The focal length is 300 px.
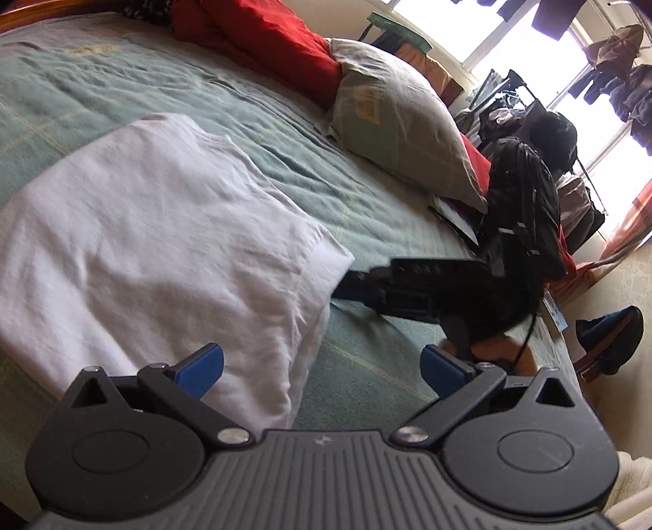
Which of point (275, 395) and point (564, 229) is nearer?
point (275, 395)

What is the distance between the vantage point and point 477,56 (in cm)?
180.2

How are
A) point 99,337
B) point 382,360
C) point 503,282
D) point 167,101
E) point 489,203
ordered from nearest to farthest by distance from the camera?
point 99,337, point 503,282, point 382,360, point 167,101, point 489,203

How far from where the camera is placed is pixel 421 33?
5.737 ft

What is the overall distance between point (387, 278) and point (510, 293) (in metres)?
0.108

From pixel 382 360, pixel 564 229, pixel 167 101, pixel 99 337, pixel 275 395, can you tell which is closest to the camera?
pixel 99 337

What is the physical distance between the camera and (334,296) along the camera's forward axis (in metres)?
0.274

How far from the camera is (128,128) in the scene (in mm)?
196

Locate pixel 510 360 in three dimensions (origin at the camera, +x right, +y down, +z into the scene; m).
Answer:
(0.158, 0.072, 0.215)

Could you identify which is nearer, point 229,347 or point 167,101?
point 229,347

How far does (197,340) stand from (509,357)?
0.236 metres

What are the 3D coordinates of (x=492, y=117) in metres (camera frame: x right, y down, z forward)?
(1.061, -0.986, 1.500)

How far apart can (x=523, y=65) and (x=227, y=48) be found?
2.632 m

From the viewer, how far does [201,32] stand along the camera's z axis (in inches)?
20.68

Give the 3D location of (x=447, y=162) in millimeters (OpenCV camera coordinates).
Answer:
(289, -261, 632)

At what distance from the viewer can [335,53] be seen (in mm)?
759

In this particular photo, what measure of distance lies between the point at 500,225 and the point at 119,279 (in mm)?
805

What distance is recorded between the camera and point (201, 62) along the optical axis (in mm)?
474

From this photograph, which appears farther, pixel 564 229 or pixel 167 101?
pixel 564 229

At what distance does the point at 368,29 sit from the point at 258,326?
2.084 metres

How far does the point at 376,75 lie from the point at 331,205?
1.590 ft

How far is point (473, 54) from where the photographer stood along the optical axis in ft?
5.912

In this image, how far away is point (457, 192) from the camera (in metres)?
0.668
